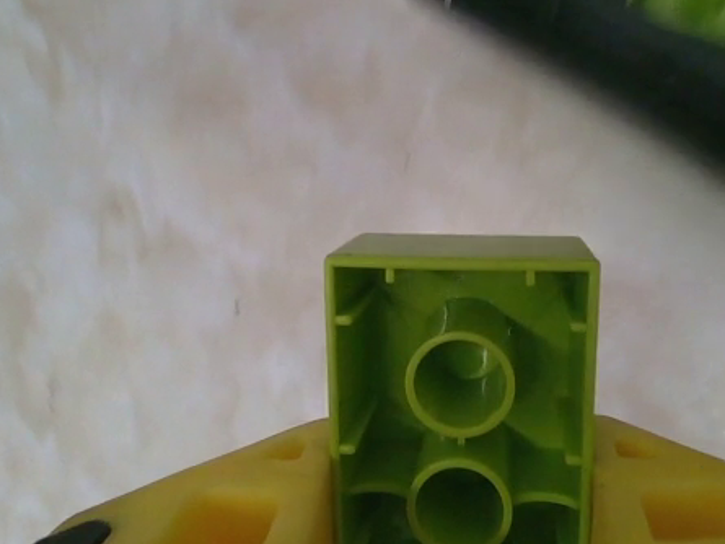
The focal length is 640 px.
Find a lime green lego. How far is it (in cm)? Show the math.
Location: (463, 336)
Edge pixels: (331, 415), (592, 415)
Apparent size = 592 - 331 = 261 px
True size: about 3.1 cm
Depth = focal length * true size / apparent size = 640 * 3.1 / 261 = 7.6 cm
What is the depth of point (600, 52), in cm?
15.3
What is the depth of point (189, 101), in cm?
22.6
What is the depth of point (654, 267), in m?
0.18
